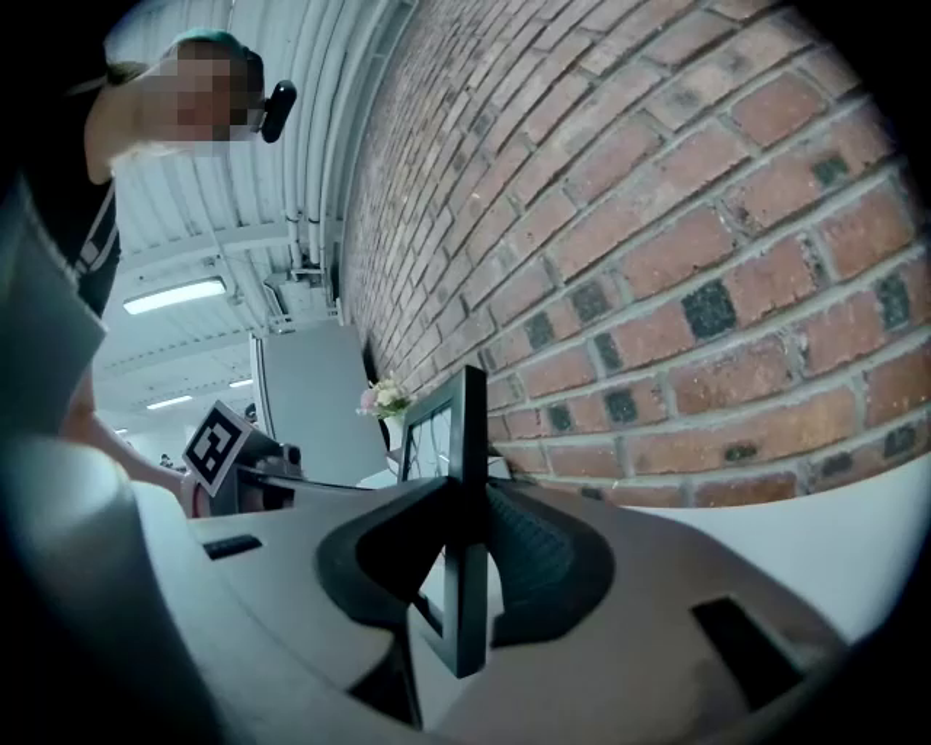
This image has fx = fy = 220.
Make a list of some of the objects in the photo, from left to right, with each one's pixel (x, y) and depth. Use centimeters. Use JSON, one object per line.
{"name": "flower bouquet", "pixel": [384, 399], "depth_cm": 58.6}
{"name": "white vase", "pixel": [393, 424], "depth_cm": 62.8}

